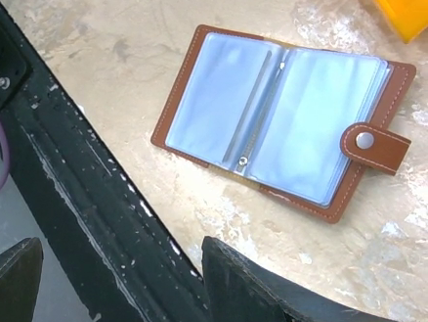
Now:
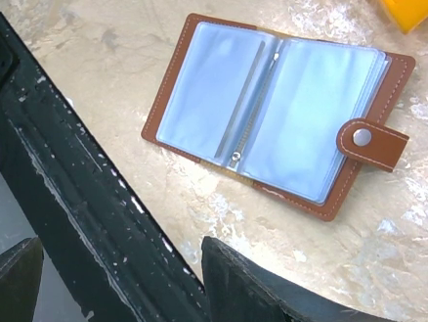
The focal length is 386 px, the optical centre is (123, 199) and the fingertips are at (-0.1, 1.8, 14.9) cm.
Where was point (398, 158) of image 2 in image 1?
[400, 162]
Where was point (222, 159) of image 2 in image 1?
[229, 163]
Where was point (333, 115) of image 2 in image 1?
[337, 120]
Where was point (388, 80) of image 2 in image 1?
[390, 87]
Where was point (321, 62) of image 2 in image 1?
[325, 70]
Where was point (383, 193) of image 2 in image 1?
[387, 196]
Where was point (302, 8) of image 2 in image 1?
[307, 20]
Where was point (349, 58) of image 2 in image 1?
[352, 66]
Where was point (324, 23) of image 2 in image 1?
[329, 34]
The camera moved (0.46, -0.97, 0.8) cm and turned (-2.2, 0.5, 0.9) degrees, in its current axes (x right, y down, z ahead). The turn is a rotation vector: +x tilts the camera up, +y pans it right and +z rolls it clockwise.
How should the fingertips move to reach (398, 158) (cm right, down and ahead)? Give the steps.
Match in image 1: (400, 162)
Lens distortion: small
With the camera's turn undone = (400, 162) rotated by (2.2, -0.5, -0.9) degrees = (395, 143)
Shift in y = 143 − 158 = -15 px
Pixels from centre = 143 − 199 = -56 px
Depth = (focal length × move down − pixels from centre × move ahead) / shift = (386 × (-0.97) − (-56) × 0.8) / (-15) = (-374.42 − (-44.8)) / (-15) = -329.62 / (-15) = 22.0 cm
Right of the camera ≈ 16.0 cm
Down from the camera ≈ -2.4 cm
From the fingertips = (right, down, depth) − fingertips = (16.0, -2.4, 22.0) − (-0.1, 1.8, 14.9) = (16.1, -4.2, 7.1) cm
If I closed now, would that point be between the fingertips? no
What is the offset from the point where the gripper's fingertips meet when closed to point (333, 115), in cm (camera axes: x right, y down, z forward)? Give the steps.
Match in image 1: (337, 120)
Lens distortion: small, but the point shifts too little to triangulate reliably
Estimated depth ≈ 23.1 cm
Right of the camera ≈ 12.8 cm
Down from the camera ≈ -5.1 cm
From the fingertips = (right, down, depth) − fingertips = (12.8, -5.1, 23.1) − (-0.1, 1.8, 14.9) = (12.9, -6.9, 8.2) cm
If I closed now, would that point be between the fingertips? no
